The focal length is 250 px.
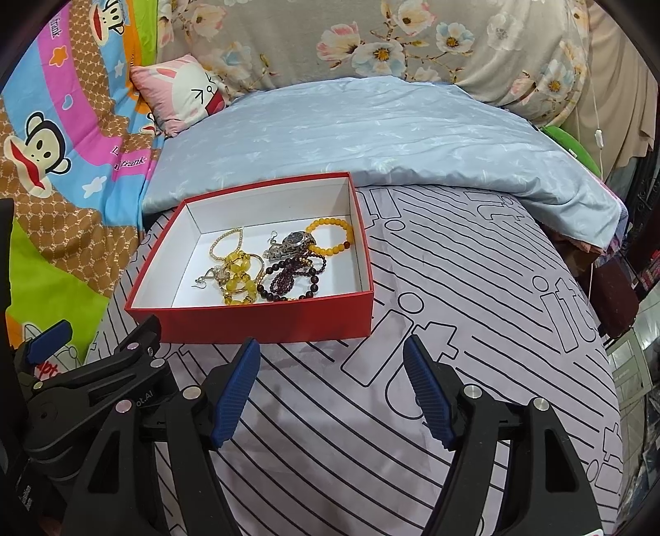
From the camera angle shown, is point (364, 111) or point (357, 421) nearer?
point (357, 421)

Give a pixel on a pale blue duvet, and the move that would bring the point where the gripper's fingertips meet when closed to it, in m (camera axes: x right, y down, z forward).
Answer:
(371, 132), offset (0.080, -0.332, 0.326)

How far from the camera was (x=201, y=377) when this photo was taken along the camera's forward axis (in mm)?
204

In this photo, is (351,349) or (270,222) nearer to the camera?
(351,349)

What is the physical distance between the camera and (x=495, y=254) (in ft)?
0.882

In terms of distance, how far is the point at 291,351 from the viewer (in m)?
0.218

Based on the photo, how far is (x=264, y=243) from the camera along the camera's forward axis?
0.313m

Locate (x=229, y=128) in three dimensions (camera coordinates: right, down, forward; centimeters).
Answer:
(-28.0, -40.9, 57.5)

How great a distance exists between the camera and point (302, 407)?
0.187m

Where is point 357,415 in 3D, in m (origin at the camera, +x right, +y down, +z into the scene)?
(0.021, 0.108, 0.180)

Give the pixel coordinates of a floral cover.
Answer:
(371, 41)

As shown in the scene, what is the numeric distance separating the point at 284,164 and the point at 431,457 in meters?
0.426

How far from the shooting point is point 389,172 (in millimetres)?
354

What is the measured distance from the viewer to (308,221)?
1.084ft

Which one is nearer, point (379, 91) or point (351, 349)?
point (351, 349)

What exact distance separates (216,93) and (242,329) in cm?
104.4

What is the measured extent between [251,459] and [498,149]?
0.659 meters

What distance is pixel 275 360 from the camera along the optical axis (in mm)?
214

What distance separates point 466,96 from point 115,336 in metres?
1.292
